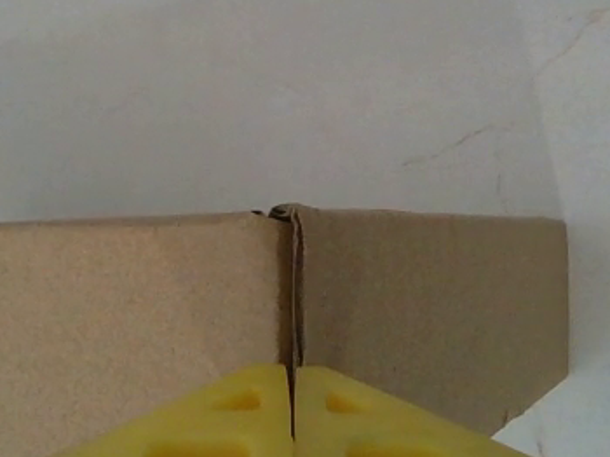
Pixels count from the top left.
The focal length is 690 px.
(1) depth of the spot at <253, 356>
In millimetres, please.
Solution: Around 103 millimetres.
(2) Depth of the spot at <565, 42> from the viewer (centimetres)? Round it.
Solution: Its depth is about 22 centimetres.
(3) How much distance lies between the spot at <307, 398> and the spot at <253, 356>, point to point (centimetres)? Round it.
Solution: About 2 centimetres, straight-line.
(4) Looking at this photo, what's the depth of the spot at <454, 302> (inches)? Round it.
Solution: Estimated at 6 inches.
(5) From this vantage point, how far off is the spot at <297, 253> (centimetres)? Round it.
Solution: The depth is 10 centimetres.
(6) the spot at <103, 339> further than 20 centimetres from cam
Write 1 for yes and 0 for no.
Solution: 0
